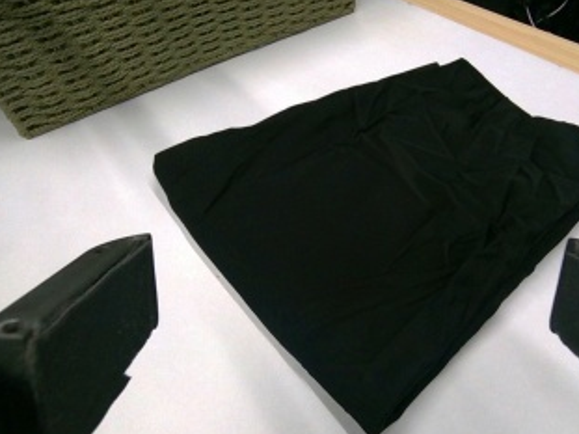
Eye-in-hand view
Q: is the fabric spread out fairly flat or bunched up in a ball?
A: it's lying fairly flat, with some wrinkles.
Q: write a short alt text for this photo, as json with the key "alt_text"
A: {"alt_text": "a piece of dark fabric on a white surface, between two black gripper fingers, with a woven container behind it"}
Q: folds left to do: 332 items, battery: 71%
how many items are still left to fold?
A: 332 items
Q: Are the camera and the garment near (384, 226) separated by more than 20 cm? Write 1 for yes and 0 for no.
A: 1
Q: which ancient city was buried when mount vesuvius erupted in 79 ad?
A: pompeii was buried by the eruption, along with nearby towns like herculaneum.
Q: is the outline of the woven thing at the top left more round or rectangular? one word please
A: rectangular
